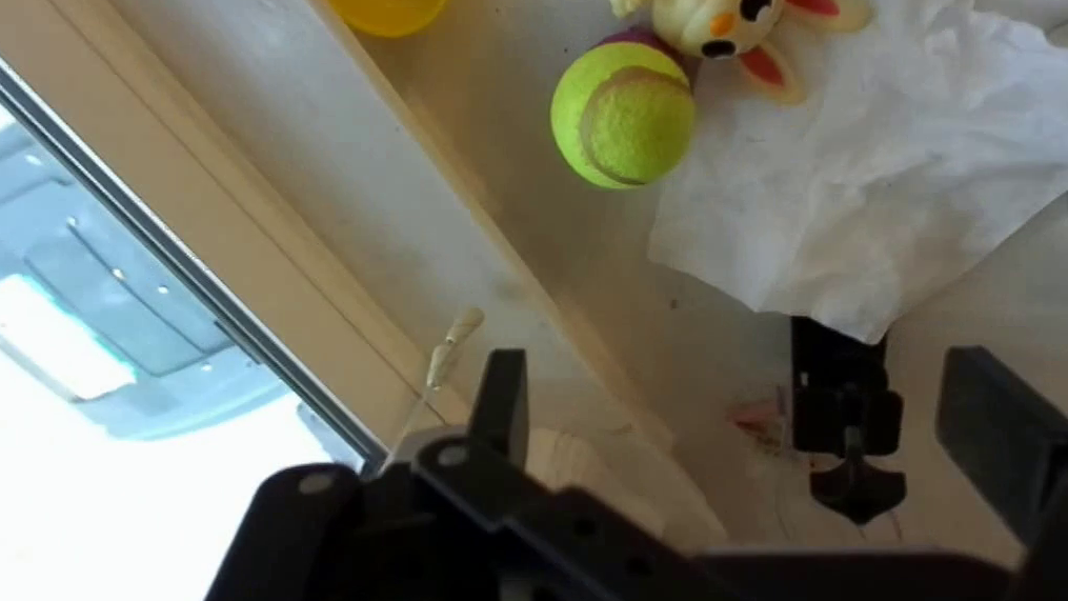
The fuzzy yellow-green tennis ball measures 6.1 centimetres across.
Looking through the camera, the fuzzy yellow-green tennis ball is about 31.2 centimetres away.
